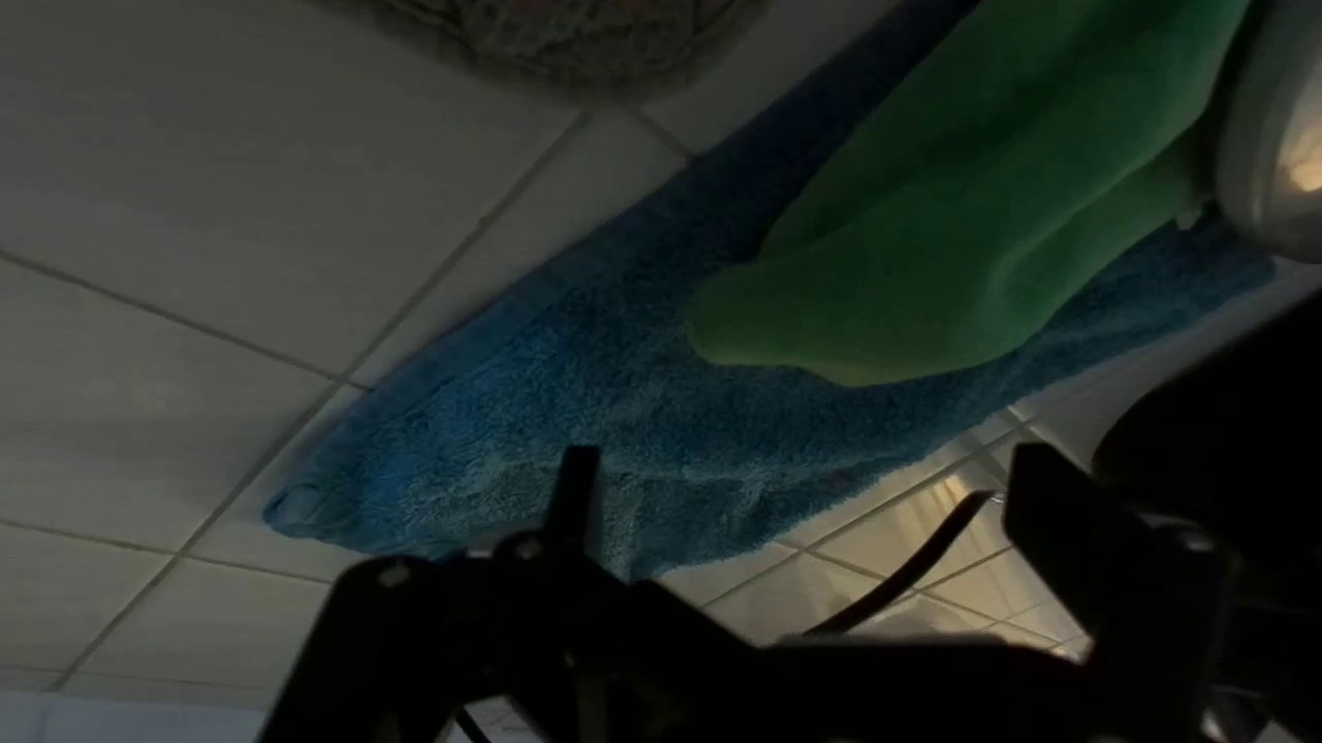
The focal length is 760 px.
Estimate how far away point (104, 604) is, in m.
0.28
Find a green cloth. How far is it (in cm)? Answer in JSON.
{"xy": [1016, 166], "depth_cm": 14.5}
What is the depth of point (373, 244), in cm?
17.7
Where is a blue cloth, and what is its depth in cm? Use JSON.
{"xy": [741, 447], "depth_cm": 23.8}
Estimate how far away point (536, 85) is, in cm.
14.3
